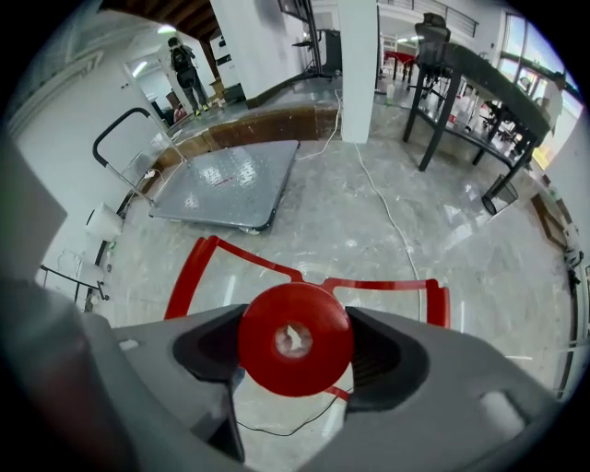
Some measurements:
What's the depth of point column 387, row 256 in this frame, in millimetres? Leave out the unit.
571
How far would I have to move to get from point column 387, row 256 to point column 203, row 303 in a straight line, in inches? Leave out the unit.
37.0
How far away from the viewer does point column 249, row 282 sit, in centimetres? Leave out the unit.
62.4
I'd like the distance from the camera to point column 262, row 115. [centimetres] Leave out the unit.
91.1
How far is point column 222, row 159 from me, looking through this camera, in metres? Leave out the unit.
0.819
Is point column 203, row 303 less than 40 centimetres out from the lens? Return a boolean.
False
